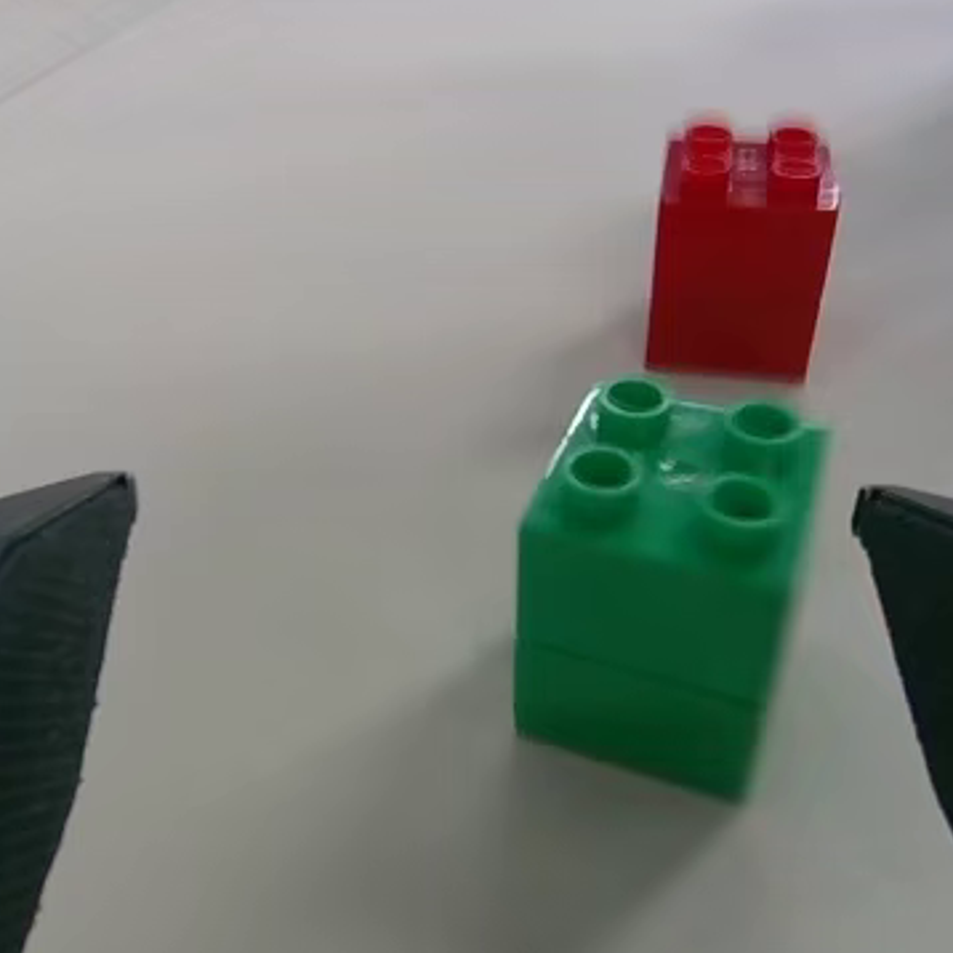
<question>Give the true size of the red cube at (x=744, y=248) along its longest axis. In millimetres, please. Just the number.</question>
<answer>50</answer>
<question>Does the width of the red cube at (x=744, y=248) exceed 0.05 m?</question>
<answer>no</answer>
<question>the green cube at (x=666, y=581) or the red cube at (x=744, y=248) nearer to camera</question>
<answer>green cube</answer>
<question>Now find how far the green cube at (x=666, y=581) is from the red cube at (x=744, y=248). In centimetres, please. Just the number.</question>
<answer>10.0</answer>
